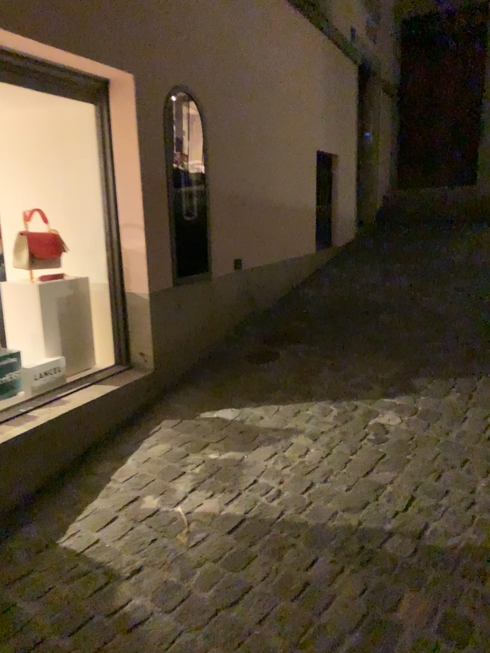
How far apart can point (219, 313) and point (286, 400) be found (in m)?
1.07

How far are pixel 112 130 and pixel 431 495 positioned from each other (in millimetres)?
2159

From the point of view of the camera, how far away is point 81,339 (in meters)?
2.85

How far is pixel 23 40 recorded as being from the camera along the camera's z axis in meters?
2.09

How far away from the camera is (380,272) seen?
4867 millimetres

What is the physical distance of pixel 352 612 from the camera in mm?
1479

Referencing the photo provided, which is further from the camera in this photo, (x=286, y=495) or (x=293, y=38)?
(x=293, y=38)

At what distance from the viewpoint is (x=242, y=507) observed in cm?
195

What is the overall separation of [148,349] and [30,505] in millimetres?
1049

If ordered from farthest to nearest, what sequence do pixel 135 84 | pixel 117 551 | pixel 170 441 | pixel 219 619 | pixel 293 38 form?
pixel 293 38 → pixel 135 84 → pixel 170 441 → pixel 117 551 → pixel 219 619

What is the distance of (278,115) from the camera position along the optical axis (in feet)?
14.0

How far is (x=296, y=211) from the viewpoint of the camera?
15.7ft

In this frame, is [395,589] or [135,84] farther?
[135,84]

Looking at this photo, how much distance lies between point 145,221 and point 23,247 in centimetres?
67

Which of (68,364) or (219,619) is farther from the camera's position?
(68,364)

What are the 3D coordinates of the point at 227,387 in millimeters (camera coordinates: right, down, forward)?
(-91, 370, 2912)

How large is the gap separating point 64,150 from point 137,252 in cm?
71

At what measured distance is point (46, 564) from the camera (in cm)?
176

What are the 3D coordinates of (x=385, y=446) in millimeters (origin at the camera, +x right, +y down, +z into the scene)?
(589, 530, 2242)

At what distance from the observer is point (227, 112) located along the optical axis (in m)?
3.52

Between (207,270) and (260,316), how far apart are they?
74 cm

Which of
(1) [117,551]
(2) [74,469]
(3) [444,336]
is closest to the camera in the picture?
(1) [117,551]

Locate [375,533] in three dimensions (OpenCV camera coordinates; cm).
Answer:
(43, 70, 176)
